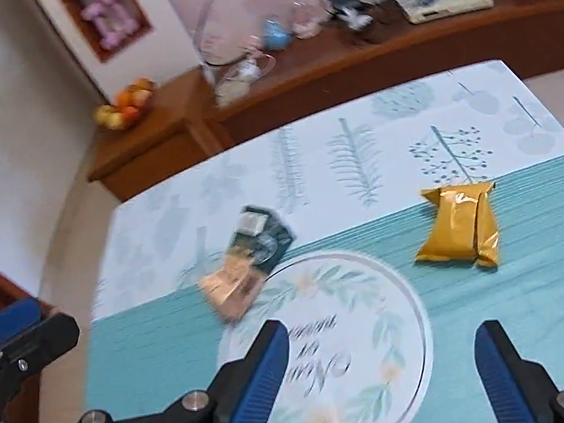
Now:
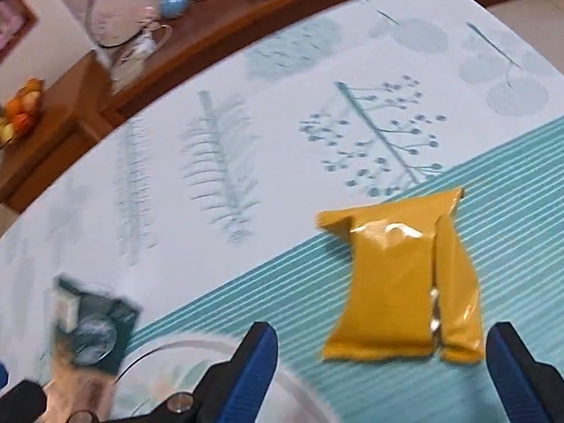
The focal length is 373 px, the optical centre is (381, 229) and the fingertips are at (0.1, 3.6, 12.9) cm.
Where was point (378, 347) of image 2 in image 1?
[445, 255]
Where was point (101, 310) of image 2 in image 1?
[274, 230]
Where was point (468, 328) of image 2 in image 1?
[490, 248]
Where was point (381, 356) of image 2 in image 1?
[445, 260]
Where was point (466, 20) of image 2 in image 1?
[512, 94]
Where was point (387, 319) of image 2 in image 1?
[450, 239]
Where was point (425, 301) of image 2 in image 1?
[470, 231]
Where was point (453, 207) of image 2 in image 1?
[488, 190]
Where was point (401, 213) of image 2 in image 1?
[463, 190]
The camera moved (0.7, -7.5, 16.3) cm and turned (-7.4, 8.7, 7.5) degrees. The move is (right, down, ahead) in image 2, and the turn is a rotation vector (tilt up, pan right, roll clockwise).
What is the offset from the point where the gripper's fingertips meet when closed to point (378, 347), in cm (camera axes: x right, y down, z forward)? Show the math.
Match in image 1: (445, 255)
Lens distortion: small
Without the rotation = (445, 255) rotated by (7.4, -8.7, -7.5) degrees = (388, 202)
Shift in y = 202 - 347 = -145 px
Pixels from centre = 202 - 229 = -27 px
Depth = (focal length * move down - pixels from centre * move ahead) / shift = (373 * (-7.5) - (-27) * 16.3) / (-145) = (-2797.5 - (-440.1)) / (-145) = -2357.4 / (-145) = 16.3 cm
Right of the camera = (x - centre x) * depth / focal length = (378 - 381) * 16.3 / 373 = -0.1 cm
Down from the camera = (y - centre y) * depth / focal length = (347 - 229) * 16.3 / 373 = 5.2 cm
Offset = (right, down, depth) - fingertips = (-0.1, 5.2, 16.3) - (0.1, 3.6, 12.9) = (-0.2, 1.6, 3.4) cm
Is that point where the fingertips would close? no
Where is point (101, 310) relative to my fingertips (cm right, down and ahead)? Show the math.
Match in image 1: (274, 230)
Lens distortion: too large to triangulate
Estimated depth ≈ 17.0 cm
Right of the camera ≈ -16.5 cm
Down from the camera ≈ 4.7 cm
Offset = (right, down, depth) - fingertips = (-16.5, 4.7, 17.0) - (0.1, 3.6, 12.9) = (-16.6, 1.1, 4.1) cm
Is that point where the fingertips would close? no
